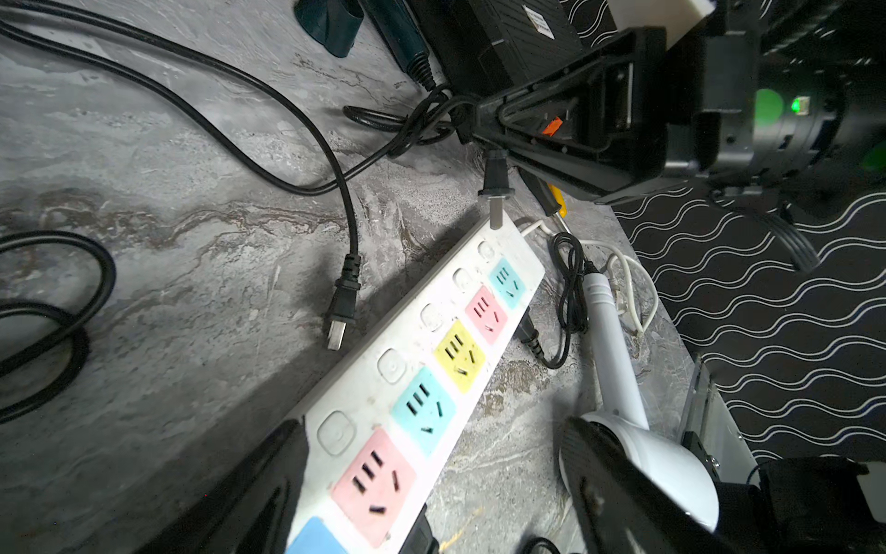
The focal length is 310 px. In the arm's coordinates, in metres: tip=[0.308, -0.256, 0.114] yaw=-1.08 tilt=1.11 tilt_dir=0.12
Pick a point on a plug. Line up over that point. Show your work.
Plug: at (343, 306)
Where the gripper would land: (345, 441)
Error right in the image: about -0.008 m
Error up in the image: about 0.064 m
Image right, in the arm's axes = (cos(yaw), sin(yaw)) = (cos(-1.08), sin(-1.08)) = (0.471, -0.882)
Image up, in the arm's axes = (-sin(yaw), cos(yaw)) = (0.882, 0.471)
Move = error right * image right + error up * image up = -0.008 * (0.471, -0.882) + 0.064 * (0.882, 0.471) = (0.053, 0.037) m
Goal = tip + move = (0.308, -0.256) + (0.053, 0.037) = (0.361, -0.219) m
Length of the move = sqrt(0.053^2 + 0.037^2) = 0.065 m
Lined up already (within 0.02 m)? 0.065 >= 0.02, so no
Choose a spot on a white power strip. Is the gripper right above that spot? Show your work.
White power strip: at (386, 412)
Where the gripper would land: (345, 441)
Error right in the image: about 0.020 m
Error up in the image: about 0.013 m
Image right, in the arm's axes = (cos(yaw), sin(yaw)) = (cos(-1.08), sin(-1.08)) = (0.471, -0.882)
Image up, in the arm's axes = (-sin(yaw), cos(yaw)) = (0.882, 0.471)
Move = error right * image right + error up * image up = 0.020 * (0.471, -0.882) + 0.013 * (0.882, 0.471) = (0.021, -0.012) m
Goal = tip + move = (0.308, -0.256) + (0.021, -0.012) = (0.329, -0.268) m
Length of the move = sqrt(0.021^2 + (-0.012)^2) = 0.024 m
Lined up (within 0.02 m)? 0.024 >= 0.02, so no
